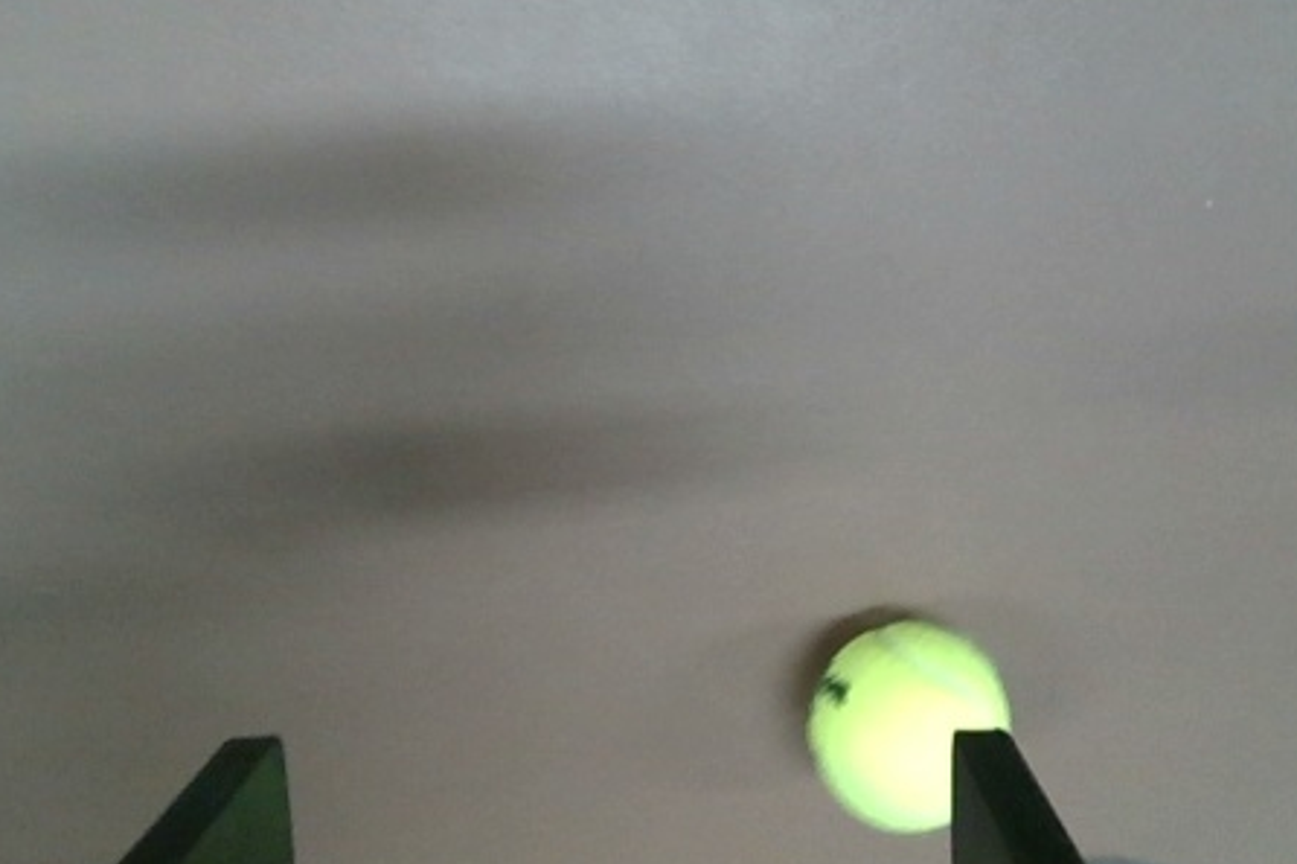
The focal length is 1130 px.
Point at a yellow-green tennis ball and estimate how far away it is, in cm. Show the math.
Location: (894, 702)
Endpoints: (846, 810), (955, 634)
Size in the image = sqrt((955 - 846)^2 + (810 - 634)^2) = 207 px
Actual size: about 7.0 cm
Distance = focal length * actual size / size in the image = 1130 * 7.0 / 207 = 38.2 cm
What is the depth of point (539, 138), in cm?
36.4
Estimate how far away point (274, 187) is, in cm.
35.6
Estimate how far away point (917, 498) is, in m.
0.411
